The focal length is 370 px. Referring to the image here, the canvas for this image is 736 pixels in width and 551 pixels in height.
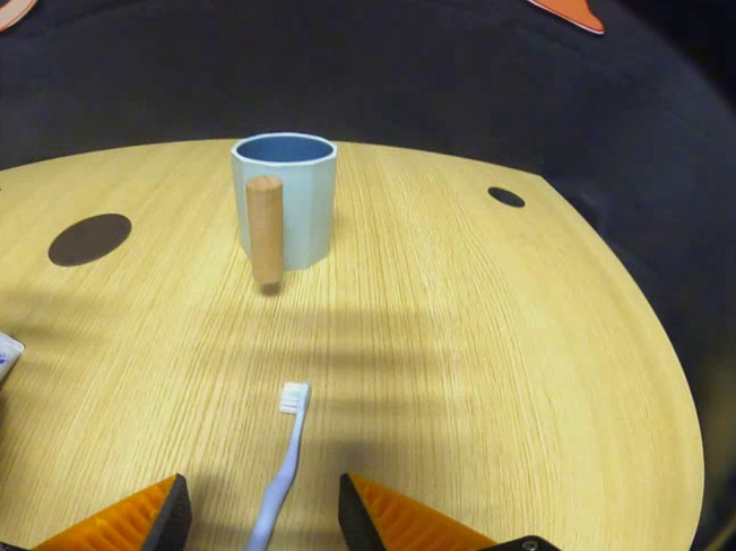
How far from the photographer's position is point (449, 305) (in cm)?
28.1

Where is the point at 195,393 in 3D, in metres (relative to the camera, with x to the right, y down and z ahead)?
(-0.098, 0.078, 0.182)

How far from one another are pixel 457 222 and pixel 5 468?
46.2cm

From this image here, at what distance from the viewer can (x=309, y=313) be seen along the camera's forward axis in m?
0.25

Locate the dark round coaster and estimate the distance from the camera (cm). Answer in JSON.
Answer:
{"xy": [89, 238], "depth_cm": 28.2}

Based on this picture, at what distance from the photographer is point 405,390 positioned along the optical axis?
21.3 cm

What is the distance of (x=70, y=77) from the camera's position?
13.63 inches

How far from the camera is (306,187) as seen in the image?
240 mm

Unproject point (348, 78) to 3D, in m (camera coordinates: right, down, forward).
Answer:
(-0.001, -0.318, 0.447)

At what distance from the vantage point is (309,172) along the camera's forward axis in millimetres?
233

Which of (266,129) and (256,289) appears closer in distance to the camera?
(256,289)

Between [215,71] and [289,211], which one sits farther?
[215,71]

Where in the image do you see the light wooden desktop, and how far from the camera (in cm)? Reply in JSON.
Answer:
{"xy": [493, 364], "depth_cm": 24.2}

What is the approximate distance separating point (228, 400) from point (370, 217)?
24.7 centimetres

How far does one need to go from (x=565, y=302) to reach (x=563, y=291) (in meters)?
0.02

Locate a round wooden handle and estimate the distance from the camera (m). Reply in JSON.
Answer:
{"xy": [265, 232], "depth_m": 0.215}

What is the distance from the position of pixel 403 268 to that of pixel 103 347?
0.24m

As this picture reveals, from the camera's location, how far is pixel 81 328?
0.20 metres

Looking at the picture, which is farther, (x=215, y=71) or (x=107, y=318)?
(x=215, y=71)

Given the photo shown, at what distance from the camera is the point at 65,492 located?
107 mm
